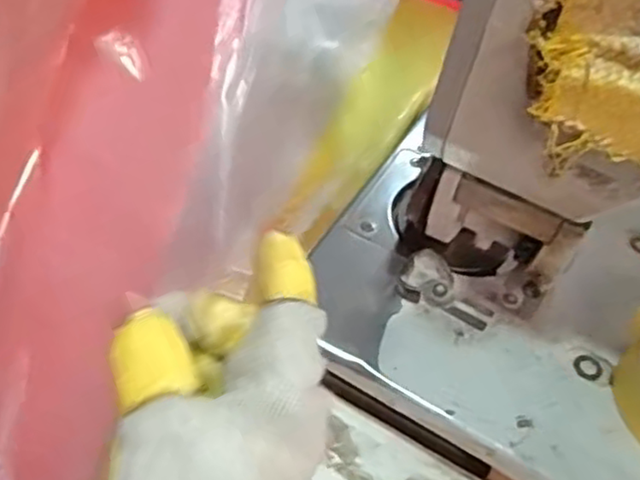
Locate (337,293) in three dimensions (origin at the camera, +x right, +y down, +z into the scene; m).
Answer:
(0.008, 0.030, 0.374)

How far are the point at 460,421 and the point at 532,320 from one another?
0.252 ft

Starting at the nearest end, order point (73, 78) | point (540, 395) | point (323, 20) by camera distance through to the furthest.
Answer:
point (73, 78)
point (540, 395)
point (323, 20)

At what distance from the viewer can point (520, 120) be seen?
0.958 ft

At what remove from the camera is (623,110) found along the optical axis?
249 mm

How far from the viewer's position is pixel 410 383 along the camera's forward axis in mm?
346

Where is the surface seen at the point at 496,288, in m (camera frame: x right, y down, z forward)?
(0.096, 0.028, 0.390)

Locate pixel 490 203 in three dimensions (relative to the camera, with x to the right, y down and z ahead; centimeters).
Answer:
(7.9, -1.6, 33.8)

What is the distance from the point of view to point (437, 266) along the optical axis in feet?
1.276

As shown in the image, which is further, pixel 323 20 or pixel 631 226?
pixel 323 20

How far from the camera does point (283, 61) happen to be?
0.510 m

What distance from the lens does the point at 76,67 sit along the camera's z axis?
0.280 metres

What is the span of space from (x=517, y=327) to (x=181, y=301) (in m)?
0.202

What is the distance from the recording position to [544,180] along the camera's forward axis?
11.85 inches

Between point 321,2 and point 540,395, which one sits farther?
point 321,2

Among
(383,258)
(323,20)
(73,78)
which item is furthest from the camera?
(323,20)

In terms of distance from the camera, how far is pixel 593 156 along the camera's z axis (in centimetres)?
26.2

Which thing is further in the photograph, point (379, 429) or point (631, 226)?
point (631, 226)

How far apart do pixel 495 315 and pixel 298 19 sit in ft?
0.930

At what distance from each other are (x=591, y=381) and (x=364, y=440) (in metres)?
0.121

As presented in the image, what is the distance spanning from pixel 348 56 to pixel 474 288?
22.8 centimetres

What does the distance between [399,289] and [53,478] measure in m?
0.205

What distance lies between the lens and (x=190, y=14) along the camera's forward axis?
11.21 inches
